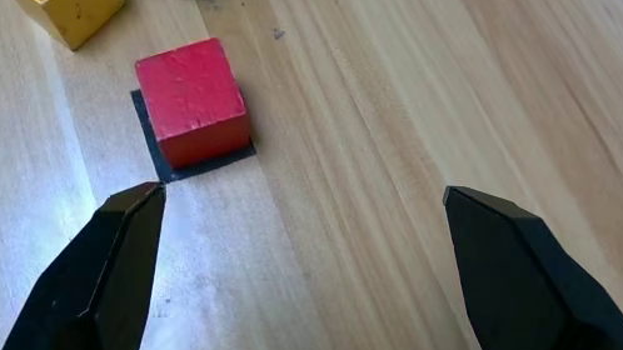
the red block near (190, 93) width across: 0.039 meters
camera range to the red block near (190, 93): 0.214 meters
